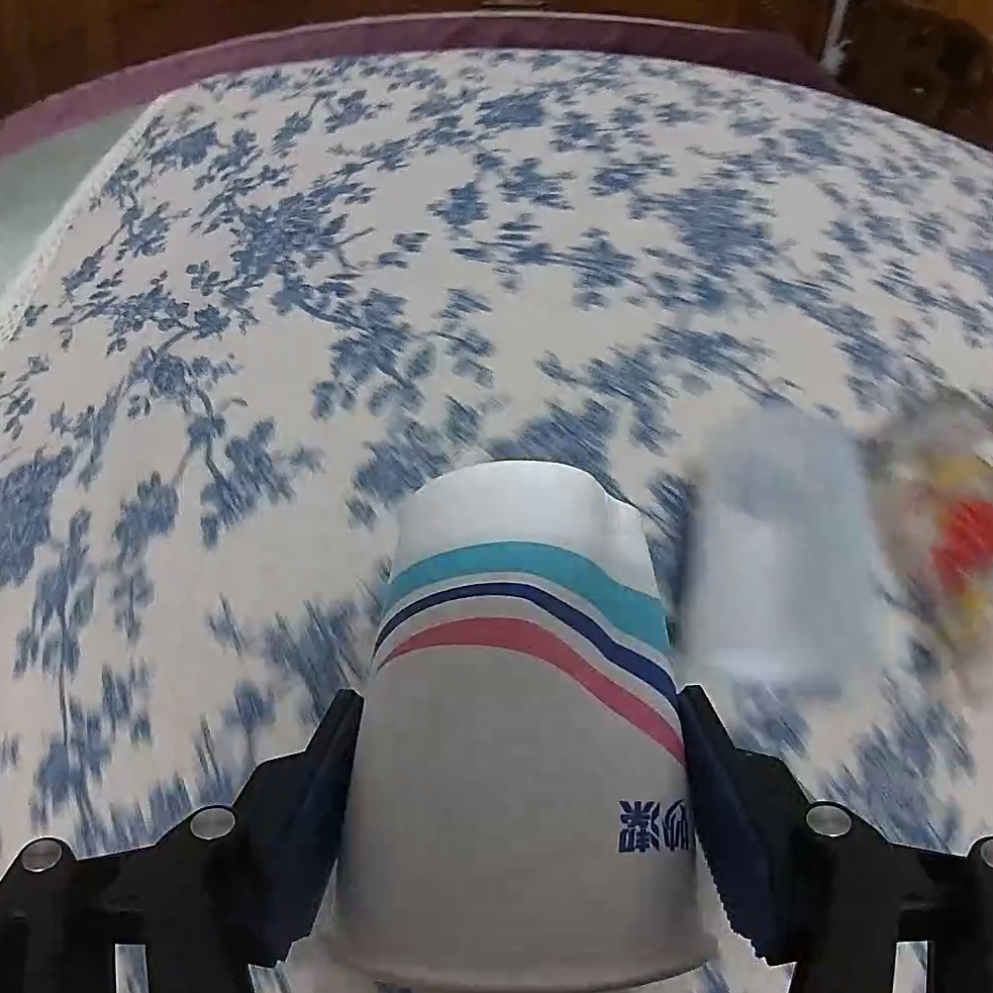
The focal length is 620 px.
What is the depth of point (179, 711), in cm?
17.6
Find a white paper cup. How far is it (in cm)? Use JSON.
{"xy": [520, 848], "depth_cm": 8.0}
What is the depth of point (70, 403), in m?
0.23
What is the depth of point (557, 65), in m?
0.41
